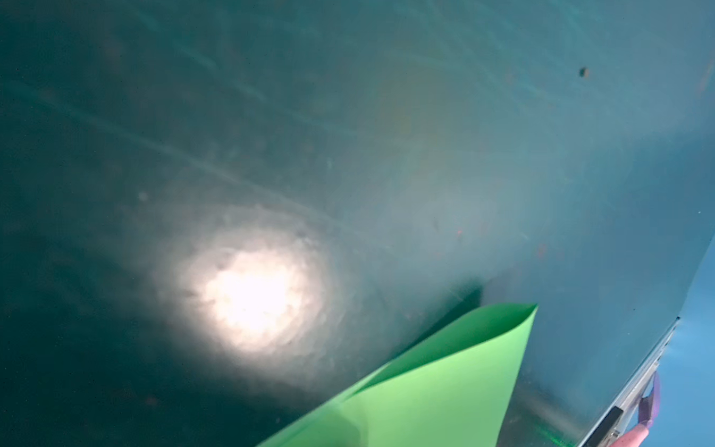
Seen from the camera, pixel column 503, row 25 lies at a depth of 7.5 cm.
The estimated depth of pixel column 420, row 34 from the camera is 6.3 cm.
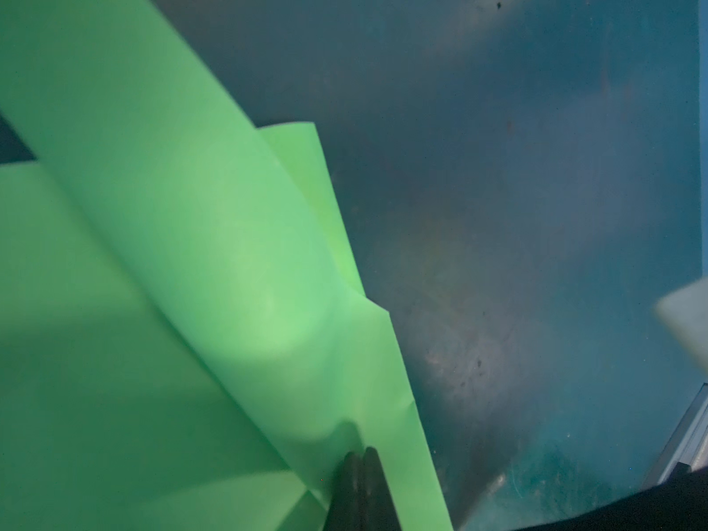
Seen from the camera, pixel column 340, row 316 lies at a depth of 9.0 cm.
The estimated depth of pixel column 437, row 215 from the camera is 11.8 cm.
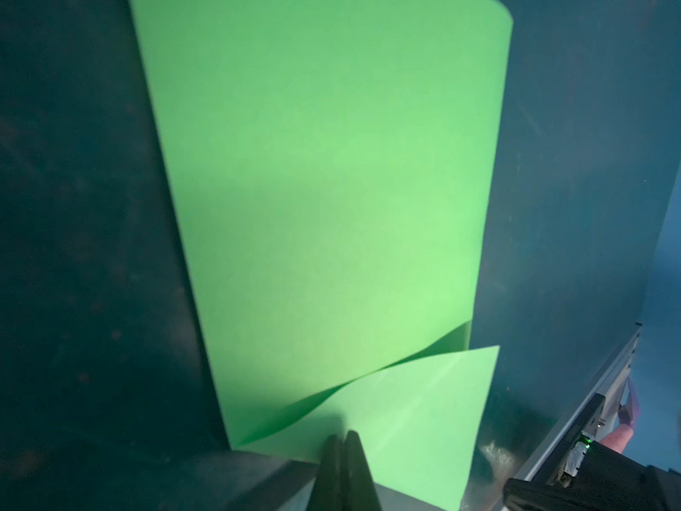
Seen from the camera, pixel column 569, row 70 lies at a depth of 13.6 cm.
The estimated depth of pixel column 338, row 405 from the camera is 8.8 cm.
